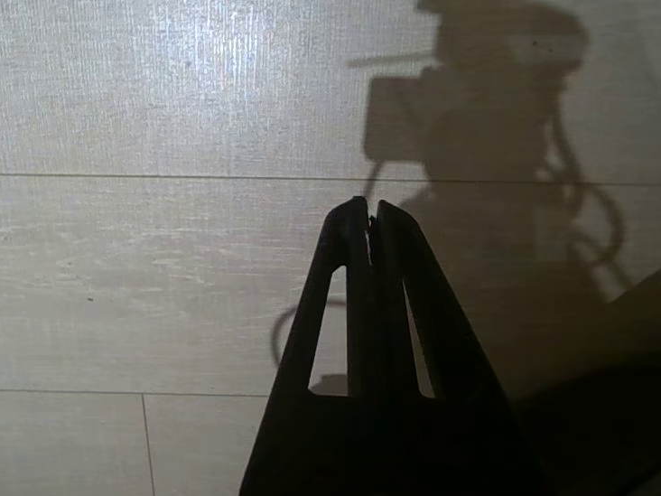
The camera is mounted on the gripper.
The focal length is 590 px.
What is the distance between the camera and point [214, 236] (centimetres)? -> Roughly 46 centimetres.
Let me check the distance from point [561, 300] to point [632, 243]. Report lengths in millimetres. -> Roughly 70 millimetres.
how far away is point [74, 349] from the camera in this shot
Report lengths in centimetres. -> Point [74, 349] sits about 50 centimetres away.
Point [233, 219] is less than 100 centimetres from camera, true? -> Yes.
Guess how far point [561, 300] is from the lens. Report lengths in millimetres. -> Approximately 484 millimetres.
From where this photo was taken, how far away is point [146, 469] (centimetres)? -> Around 55 centimetres.
